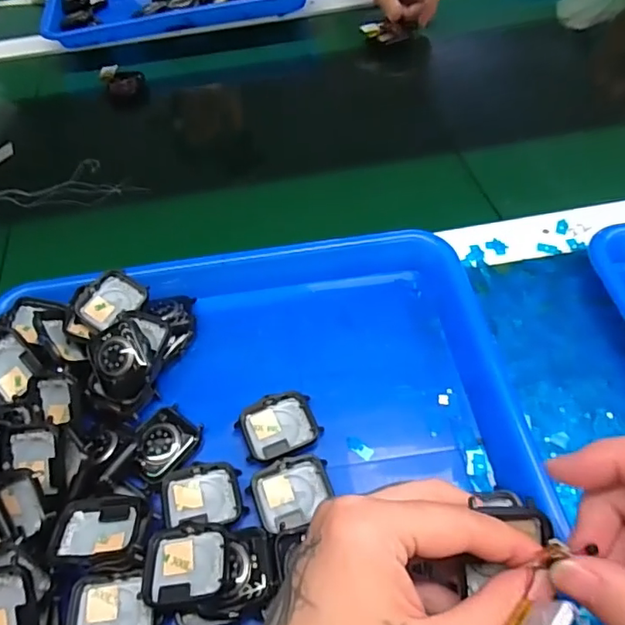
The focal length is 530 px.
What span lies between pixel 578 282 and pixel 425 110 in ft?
3.37

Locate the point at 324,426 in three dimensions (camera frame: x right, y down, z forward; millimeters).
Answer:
(7, 70, 333)

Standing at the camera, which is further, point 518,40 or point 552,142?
point 518,40

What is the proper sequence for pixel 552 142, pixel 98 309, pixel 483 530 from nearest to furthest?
pixel 483 530
pixel 98 309
pixel 552 142

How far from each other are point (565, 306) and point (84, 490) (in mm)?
338

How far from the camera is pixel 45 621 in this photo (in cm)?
26.2

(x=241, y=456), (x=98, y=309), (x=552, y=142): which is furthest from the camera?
(x=552, y=142)

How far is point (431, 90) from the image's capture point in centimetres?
129.3

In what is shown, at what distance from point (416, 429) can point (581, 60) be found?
1.21 m

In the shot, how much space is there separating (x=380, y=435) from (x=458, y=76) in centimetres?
123.9

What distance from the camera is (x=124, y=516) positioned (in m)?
0.29

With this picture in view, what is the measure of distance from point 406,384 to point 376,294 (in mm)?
73

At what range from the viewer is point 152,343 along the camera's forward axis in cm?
34.0

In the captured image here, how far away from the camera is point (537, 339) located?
374 mm

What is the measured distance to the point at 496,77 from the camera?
1.31 meters

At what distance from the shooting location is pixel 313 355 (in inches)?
14.57

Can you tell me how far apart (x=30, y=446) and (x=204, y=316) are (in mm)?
138

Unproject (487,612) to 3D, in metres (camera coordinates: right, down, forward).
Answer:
(0.062, 0.106, 0.198)

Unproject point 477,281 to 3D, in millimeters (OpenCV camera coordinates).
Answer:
(121, -23, 400)

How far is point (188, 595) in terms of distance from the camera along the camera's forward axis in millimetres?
267

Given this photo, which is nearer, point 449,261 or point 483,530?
point 483,530

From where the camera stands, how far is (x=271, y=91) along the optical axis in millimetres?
1065

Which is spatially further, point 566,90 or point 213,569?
point 566,90
